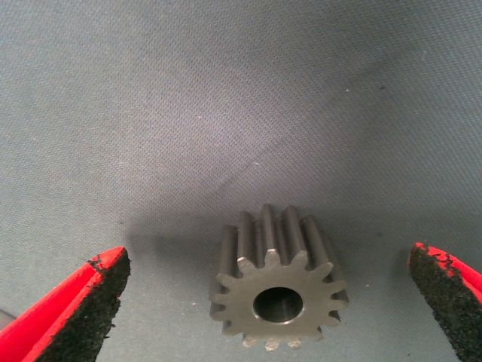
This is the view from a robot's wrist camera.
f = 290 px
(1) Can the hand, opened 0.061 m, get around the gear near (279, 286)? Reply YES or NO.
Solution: YES.
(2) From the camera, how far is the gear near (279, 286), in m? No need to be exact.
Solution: Somewhere near 0.08 m.
